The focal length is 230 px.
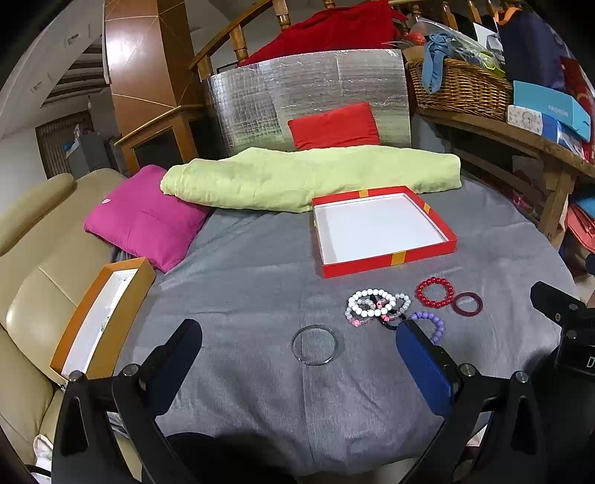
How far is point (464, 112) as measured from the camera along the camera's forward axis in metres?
0.54

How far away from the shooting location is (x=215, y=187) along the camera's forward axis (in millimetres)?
561

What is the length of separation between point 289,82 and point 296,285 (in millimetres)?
1003

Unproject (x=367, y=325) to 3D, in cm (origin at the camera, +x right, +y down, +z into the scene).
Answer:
(10.0, 9.8, 29.9)

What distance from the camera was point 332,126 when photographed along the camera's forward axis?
36.84 inches

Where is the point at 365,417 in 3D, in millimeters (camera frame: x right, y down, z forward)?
(78, 185, 204)

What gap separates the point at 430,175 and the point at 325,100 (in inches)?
27.30

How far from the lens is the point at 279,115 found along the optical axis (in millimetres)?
979

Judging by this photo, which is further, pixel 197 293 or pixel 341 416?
pixel 197 293

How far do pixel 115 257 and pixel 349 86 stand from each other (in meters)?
1.21

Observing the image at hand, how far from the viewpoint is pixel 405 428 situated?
180mm

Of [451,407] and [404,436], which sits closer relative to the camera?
[451,407]

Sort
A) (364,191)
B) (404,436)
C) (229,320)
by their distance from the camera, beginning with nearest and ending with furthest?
(404,436) < (229,320) < (364,191)

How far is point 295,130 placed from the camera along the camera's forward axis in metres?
0.99

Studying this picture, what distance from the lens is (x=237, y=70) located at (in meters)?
0.81

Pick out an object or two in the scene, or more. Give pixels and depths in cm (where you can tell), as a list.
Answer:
- green folded blanket [309, 179]: 58.1 cm
- pink cushion [145, 220]: 52.4 cm
- dark red ring [467, 304]
- purple bead bracelet [433, 325]
- orange box [100, 317]
- red bead bracelet [435, 292]

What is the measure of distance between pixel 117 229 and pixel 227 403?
55.6 centimetres

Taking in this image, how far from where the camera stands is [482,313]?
25.4 centimetres
